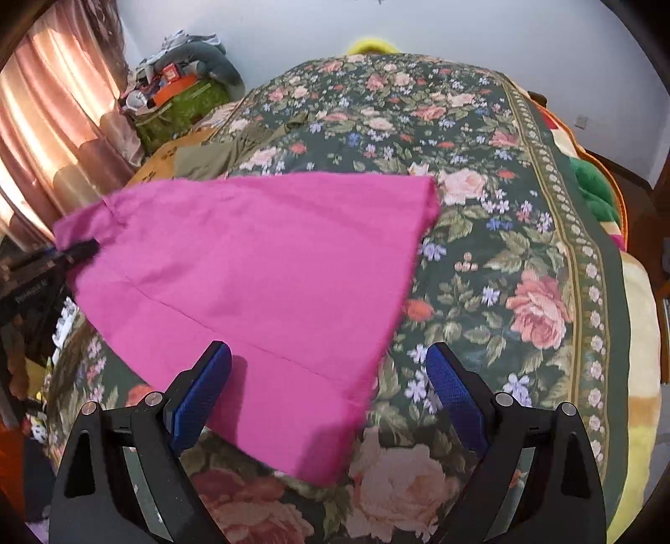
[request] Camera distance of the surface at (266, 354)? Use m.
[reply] 0.122 m
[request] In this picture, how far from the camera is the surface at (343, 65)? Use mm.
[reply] 519 mm
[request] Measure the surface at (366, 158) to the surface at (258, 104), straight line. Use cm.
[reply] 47.6 cm
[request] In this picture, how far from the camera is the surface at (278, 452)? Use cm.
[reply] 8.9 cm
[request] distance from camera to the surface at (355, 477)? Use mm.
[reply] 94 mm
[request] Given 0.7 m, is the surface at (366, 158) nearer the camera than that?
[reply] yes
